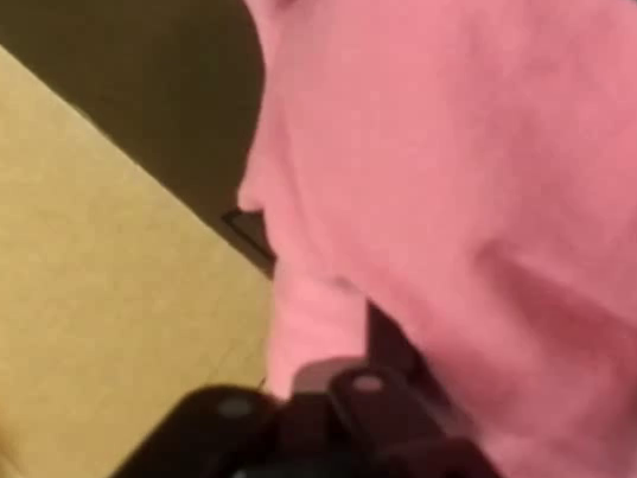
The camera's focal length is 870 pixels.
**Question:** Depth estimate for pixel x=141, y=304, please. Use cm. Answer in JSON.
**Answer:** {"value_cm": 29.9}

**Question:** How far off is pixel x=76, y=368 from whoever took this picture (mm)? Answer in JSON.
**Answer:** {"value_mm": 322}

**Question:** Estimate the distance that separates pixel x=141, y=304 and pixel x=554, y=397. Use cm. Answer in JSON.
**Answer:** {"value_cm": 18.8}

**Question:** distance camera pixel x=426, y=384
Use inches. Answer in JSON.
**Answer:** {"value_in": 5.7}

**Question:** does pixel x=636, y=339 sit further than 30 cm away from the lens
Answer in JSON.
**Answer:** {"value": false}

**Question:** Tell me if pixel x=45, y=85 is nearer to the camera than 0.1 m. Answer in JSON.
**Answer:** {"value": false}

